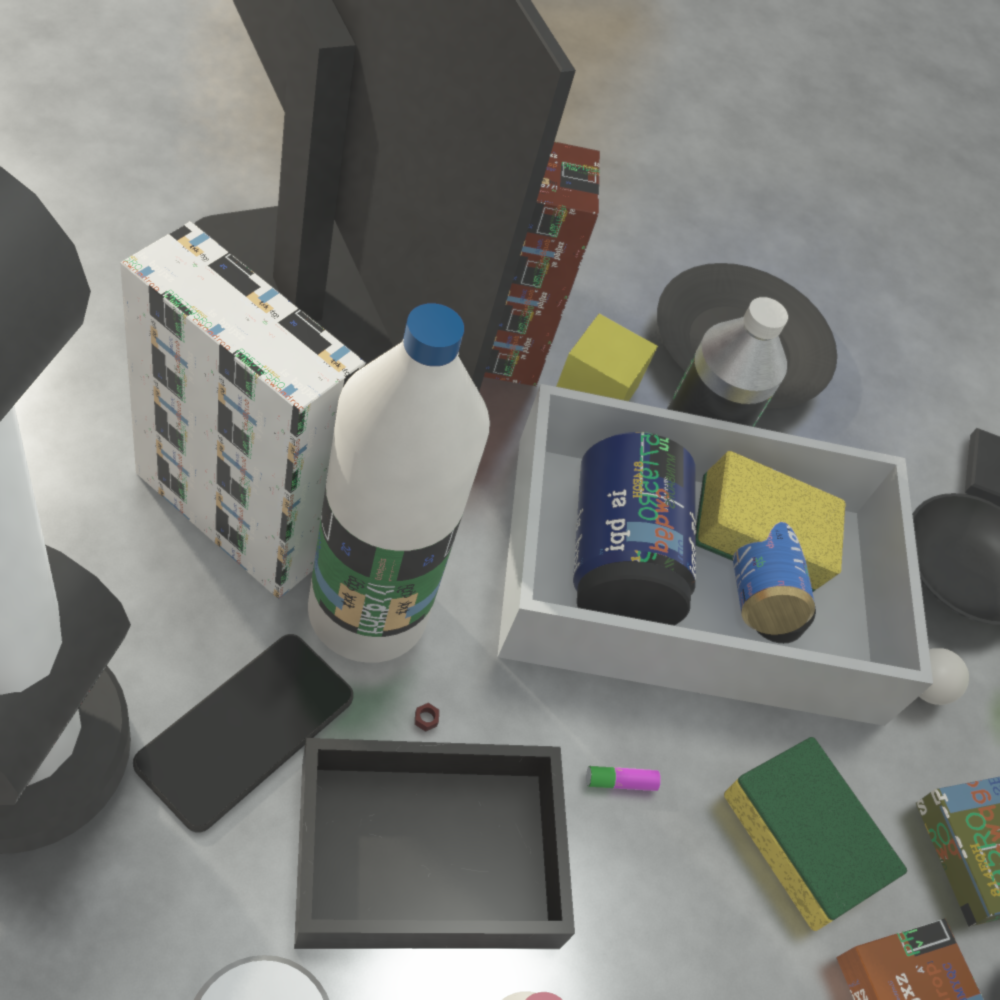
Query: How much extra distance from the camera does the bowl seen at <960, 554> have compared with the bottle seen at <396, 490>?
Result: The bowl seen at <960, 554> is 0.339 metres farther back.
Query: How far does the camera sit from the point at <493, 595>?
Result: It's about 0.918 metres away.
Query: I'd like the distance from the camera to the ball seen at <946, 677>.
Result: 0.912 metres, roughly.
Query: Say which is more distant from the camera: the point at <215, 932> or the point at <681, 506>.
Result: The point at <681, 506>.
